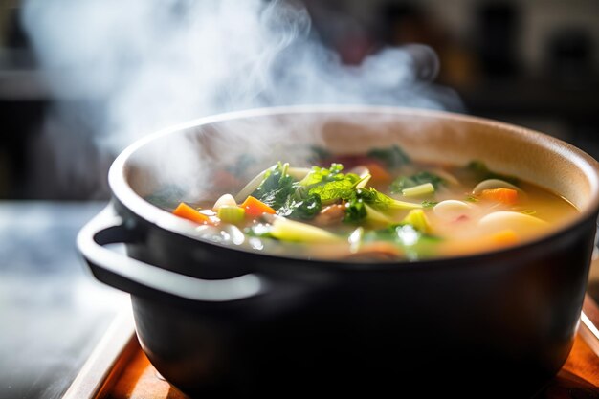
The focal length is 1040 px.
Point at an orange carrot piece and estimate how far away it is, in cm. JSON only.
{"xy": [191, 214], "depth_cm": 54.2}
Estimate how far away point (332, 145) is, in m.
0.697
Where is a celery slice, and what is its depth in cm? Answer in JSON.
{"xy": [299, 232], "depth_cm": 50.5}
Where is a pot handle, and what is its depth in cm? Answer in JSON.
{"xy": [147, 273], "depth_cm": 44.5}
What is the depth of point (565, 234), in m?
0.443
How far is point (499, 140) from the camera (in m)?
0.637
